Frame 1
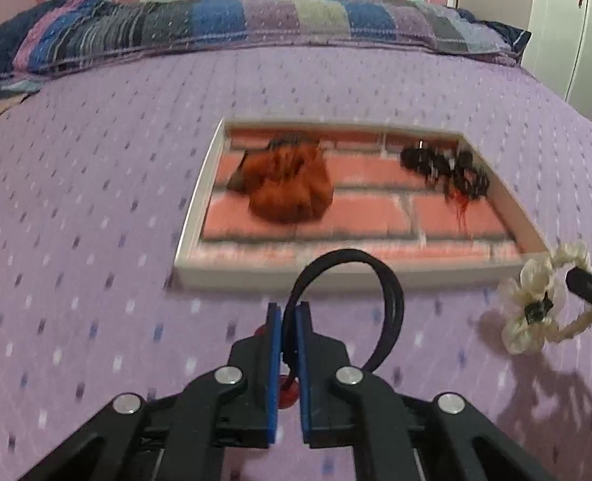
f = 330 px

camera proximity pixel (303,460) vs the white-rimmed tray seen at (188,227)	Pixel (303,460)
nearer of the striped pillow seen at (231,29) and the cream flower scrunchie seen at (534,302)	The cream flower scrunchie
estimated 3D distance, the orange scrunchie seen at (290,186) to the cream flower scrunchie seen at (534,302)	222 millimetres
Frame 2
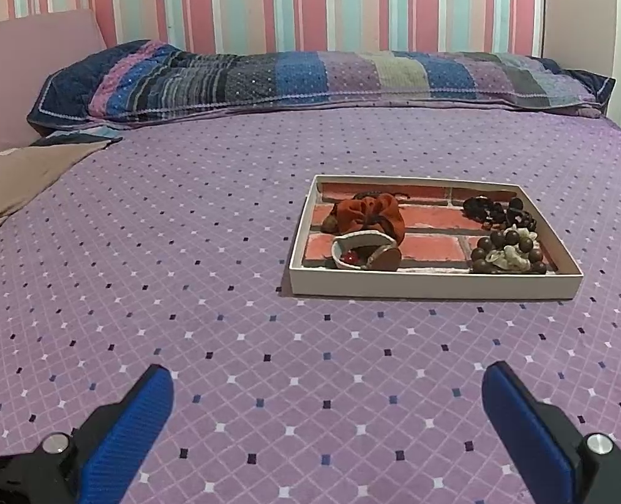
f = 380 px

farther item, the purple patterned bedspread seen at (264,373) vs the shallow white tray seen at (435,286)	The shallow white tray
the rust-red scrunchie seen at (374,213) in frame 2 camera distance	457 millimetres
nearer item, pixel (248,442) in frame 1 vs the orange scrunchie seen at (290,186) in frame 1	Pixel (248,442) in frame 1
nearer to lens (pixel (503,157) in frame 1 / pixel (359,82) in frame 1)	Pixel (503,157) in frame 1
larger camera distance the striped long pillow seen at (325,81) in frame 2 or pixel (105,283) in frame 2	The striped long pillow seen at (325,81) in frame 2
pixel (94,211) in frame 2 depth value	611 millimetres
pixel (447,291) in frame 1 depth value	256 millimetres
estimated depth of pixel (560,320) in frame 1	227 millimetres
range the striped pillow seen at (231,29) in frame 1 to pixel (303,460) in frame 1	1029 millimetres
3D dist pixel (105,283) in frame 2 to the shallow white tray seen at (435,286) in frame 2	395 millimetres
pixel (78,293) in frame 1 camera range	235 millimetres
